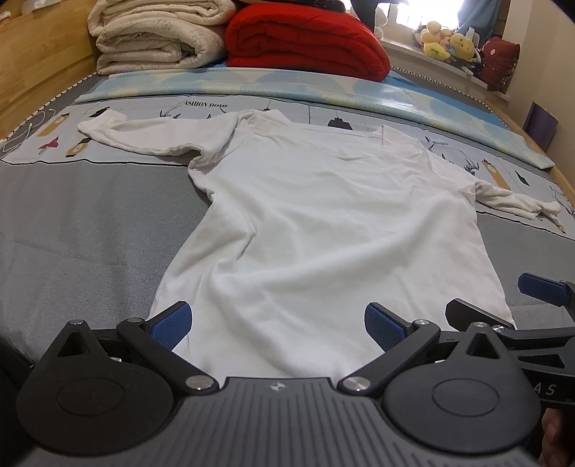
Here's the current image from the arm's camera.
Input: Please report the distance between the lens and pixel (239, 161). (Unit: m) Answer in JSON.
Output: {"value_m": 0.418}
Input: Tell me the distance between the white long-sleeved shirt at pixel (316, 215) and the grey patterned sheet at pixel (78, 223). (Unit: m) Answer in JSON.
Output: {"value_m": 0.339}
Input: What's nearer the camera in this picture, the grey patterned sheet at pixel (78, 223) or pixel (311, 45)? Answer in JSON.
Output: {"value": "grey patterned sheet at pixel (78, 223)"}
Input: I'd like the distance from the camera to the white long-sleeved shirt at pixel (316, 215). (Unit: m) Answer in JSON.
Output: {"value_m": 0.352}
Input: How far would I have to move to get from the red blanket at pixel (304, 40) to pixel (369, 355) in a straight line in m? Answer in JSON.
Output: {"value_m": 0.915}
Input: Which one's further back, the red blanket at pixel (304, 40) or pixel (381, 263)? Answer in JSON.
Output: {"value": "red blanket at pixel (304, 40)"}
Input: Which one is more distant from the lens: pixel (226, 109) or pixel (437, 67)? Answer in JSON.
Output: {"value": "pixel (437, 67)"}
Input: 0.36 m: is pixel (358, 352) farther than that from the camera? Answer in JSON.
Output: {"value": false}
